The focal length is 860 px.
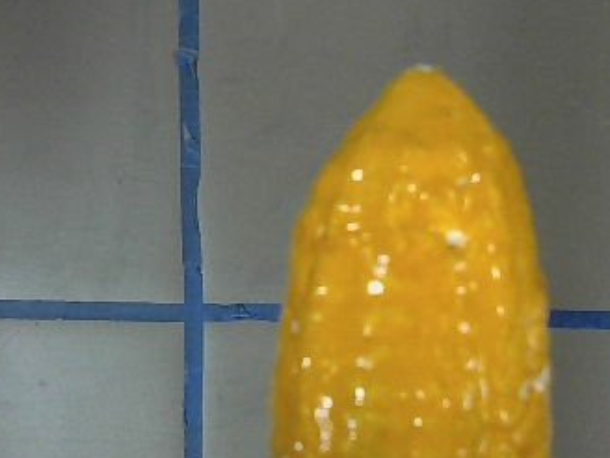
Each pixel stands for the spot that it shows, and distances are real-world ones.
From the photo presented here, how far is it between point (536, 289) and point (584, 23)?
328 mm

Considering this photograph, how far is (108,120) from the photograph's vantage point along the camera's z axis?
0.44 m

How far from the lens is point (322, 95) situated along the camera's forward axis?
1.437ft

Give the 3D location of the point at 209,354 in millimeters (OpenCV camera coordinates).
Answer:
(-51, 67, 455)

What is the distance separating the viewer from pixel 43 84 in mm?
442

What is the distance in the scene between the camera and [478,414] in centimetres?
12.7

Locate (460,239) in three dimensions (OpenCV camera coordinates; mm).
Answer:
(24, 2, 131)

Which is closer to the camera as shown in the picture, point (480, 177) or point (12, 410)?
point (480, 177)

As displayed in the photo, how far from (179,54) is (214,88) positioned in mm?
24

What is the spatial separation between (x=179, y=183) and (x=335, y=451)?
1.080 ft

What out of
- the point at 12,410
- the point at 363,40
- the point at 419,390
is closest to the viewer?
the point at 419,390

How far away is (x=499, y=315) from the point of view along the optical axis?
0.427 ft

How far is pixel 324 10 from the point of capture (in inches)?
17.06

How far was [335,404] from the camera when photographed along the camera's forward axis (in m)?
0.13

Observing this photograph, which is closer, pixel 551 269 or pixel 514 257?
pixel 514 257

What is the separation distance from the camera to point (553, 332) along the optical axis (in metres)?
0.45

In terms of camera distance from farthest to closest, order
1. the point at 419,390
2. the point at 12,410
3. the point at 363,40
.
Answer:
the point at 12,410 > the point at 363,40 > the point at 419,390

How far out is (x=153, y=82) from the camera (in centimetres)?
44.0

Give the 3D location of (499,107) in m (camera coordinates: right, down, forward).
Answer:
(0.098, -0.061, 0.435)

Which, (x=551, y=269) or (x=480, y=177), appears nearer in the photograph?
(x=480, y=177)

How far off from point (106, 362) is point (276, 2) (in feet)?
0.67

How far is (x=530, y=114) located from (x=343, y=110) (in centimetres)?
9.5

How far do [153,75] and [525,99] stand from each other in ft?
0.61
